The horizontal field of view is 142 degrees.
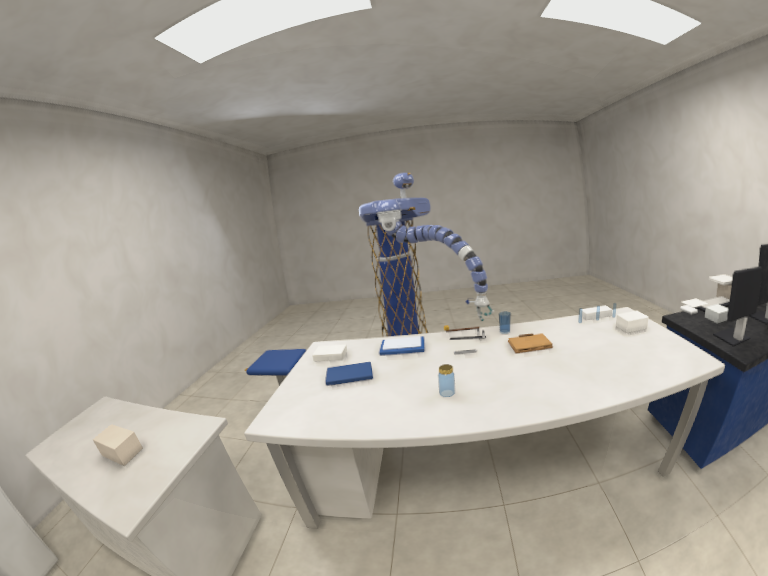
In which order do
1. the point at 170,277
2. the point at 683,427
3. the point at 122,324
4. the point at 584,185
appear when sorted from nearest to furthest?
the point at 683,427
the point at 122,324
the point at 170,277
the point at 584,185

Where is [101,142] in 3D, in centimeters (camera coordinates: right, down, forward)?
(-277.8, -143.1, 190.2)

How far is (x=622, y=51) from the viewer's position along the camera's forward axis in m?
1.88

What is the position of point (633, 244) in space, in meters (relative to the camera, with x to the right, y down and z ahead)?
(4.049, -0.706, 3.864)

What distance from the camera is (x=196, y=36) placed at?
1450 millimetres

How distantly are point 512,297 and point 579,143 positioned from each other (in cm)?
356.0

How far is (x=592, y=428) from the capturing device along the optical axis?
170.2 centimetres

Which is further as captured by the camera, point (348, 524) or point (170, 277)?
point (170, 277)

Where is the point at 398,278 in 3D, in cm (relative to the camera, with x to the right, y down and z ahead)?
(11.8, -7.7, 252.1)

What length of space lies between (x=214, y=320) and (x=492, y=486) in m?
3.84

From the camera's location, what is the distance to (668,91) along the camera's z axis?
217.0cm

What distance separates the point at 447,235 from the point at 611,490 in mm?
1908

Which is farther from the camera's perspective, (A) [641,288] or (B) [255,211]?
(B) [255,211]

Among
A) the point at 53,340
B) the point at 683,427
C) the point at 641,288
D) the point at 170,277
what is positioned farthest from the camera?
the point at 641,288

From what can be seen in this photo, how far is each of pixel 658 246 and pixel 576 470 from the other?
375.4cm

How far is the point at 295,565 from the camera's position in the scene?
3.544 ft

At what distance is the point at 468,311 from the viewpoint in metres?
4.57

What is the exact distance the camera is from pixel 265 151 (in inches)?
210.37

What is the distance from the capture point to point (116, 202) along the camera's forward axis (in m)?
2.21

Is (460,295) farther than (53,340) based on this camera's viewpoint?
Yes

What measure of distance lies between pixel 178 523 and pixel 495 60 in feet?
14.49

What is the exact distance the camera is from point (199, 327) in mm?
3479

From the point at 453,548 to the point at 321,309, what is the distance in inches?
195.34
